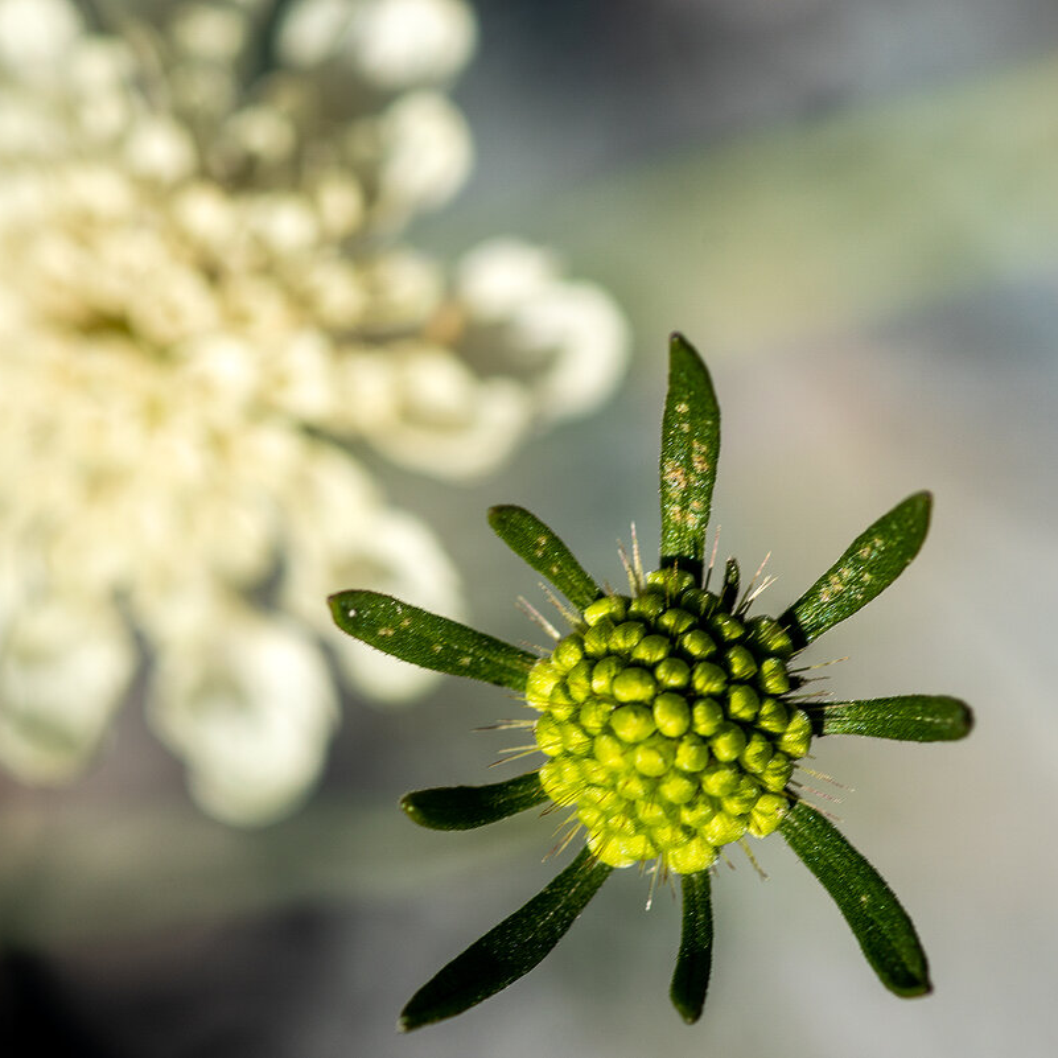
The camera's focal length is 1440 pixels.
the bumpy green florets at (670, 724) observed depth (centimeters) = 5.5
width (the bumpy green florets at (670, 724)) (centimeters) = 1.1
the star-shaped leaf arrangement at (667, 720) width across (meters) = 0.027
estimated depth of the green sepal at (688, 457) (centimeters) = 5.7
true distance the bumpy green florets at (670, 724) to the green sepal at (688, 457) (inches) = 0.4
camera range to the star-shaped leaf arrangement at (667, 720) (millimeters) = 55
